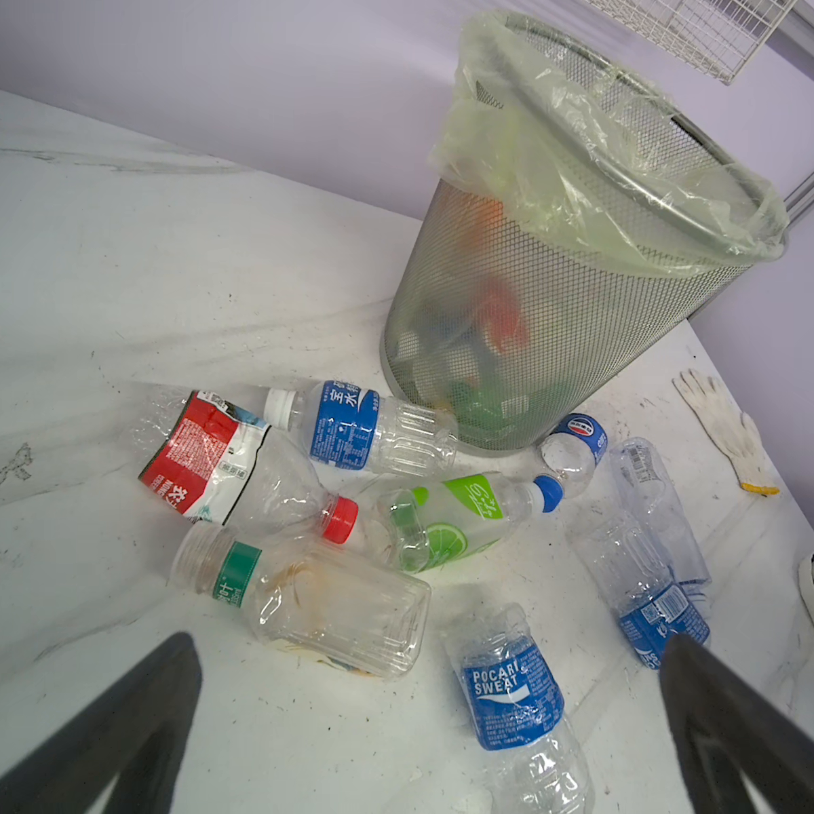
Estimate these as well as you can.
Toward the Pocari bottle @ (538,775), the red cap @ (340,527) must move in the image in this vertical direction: down.
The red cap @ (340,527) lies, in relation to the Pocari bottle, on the left side of it in the image.
